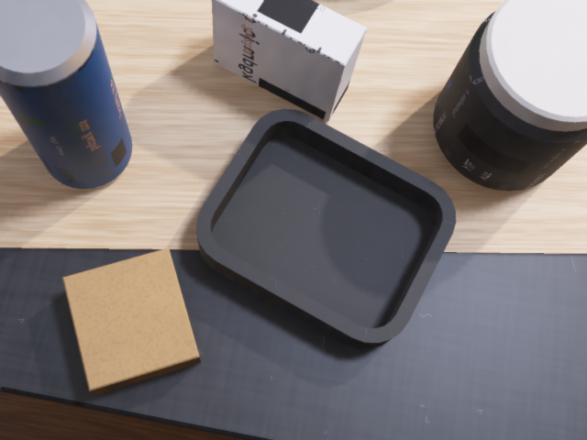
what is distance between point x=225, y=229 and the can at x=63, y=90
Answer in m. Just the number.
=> 0.140
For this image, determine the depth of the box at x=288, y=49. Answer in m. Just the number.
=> 0.407
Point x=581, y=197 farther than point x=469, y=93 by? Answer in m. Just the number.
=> 0.064
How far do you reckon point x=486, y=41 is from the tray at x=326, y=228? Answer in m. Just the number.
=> 0.139
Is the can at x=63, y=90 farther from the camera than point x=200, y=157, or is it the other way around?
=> point x=200, y=157
